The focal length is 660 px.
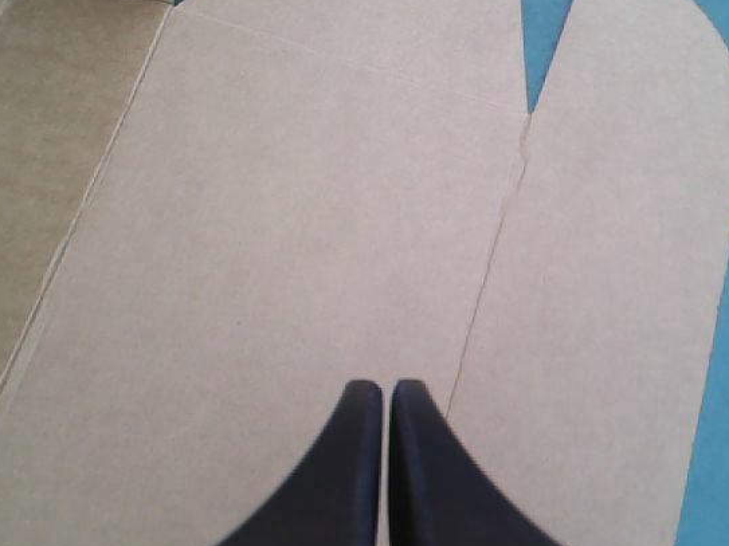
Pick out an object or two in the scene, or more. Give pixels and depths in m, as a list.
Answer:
- rounded end panel (635, 231): 0.298 m

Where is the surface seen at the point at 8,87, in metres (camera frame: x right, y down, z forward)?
(-0.175, -0.092, 0.331)

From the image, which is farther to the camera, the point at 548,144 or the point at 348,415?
the point at 548,144

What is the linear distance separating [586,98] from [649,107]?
2.9 cm

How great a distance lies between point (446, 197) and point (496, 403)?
95 millimetres

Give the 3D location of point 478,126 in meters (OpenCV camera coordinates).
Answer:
(0.054, -0.070, 0.313)

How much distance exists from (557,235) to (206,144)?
170 millimetres

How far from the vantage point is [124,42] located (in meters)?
0.333

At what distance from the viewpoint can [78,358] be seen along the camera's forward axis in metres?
0.297

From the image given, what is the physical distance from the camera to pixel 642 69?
0.315 metres

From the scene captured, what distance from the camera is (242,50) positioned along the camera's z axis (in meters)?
0.328

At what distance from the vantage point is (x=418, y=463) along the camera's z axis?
0.294 feet

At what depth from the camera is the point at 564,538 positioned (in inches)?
10.62

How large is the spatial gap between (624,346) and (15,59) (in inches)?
12.66

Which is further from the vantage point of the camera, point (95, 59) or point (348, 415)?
point (95, 59)

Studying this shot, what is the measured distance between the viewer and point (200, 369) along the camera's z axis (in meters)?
0.293

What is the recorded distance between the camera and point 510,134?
311 mm
